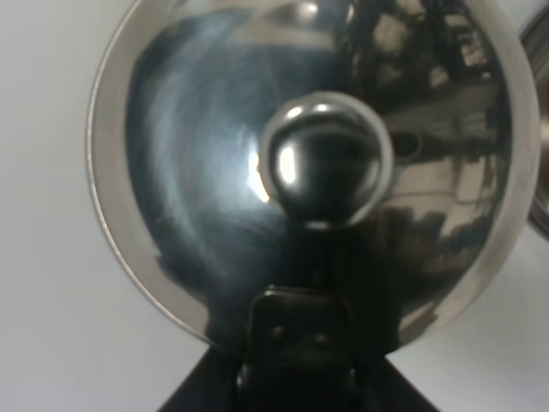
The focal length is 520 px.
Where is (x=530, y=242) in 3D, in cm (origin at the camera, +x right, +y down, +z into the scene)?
(9.7, 1.3, 20.2)

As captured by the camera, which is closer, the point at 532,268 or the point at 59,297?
the point at 532,268

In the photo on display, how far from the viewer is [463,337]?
23.6 cm

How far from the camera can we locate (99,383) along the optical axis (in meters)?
0.281

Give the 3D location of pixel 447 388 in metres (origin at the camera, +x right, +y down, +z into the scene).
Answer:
(0.080, 0.085, 0.250)

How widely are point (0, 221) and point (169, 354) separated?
11.4cm

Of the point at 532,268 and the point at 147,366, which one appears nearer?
the point at 532,268

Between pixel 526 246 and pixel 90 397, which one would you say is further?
pixel 90 397

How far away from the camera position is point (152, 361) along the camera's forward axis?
0.294 metres

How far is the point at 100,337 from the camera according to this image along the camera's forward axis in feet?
0.932

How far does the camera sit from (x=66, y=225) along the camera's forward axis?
27.7cm

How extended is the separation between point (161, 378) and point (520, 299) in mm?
193

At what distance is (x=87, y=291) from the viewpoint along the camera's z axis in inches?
11.11

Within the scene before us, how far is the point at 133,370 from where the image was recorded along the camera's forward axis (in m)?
0.290

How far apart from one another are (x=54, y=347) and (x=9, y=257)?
0.174ft

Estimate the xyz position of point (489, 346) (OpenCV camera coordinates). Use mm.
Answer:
(91, 59, 227)

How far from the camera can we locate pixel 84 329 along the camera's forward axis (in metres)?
0.281

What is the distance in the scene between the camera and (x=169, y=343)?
294 millimetres

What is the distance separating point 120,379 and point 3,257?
0.090 metres

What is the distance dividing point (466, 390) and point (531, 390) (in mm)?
32
